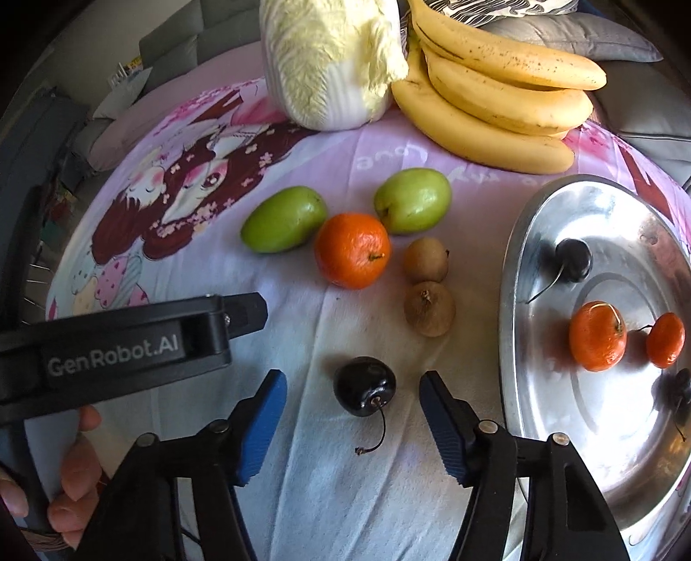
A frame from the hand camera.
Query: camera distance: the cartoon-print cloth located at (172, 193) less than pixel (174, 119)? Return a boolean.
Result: True
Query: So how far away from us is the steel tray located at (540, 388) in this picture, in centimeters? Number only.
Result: 10.6
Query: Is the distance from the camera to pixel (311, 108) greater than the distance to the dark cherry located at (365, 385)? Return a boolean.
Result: True
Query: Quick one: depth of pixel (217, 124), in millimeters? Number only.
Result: 247
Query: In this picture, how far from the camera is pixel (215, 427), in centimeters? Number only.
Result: 7.0
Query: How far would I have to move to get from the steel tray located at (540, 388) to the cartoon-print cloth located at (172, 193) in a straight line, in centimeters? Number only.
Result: 34.9
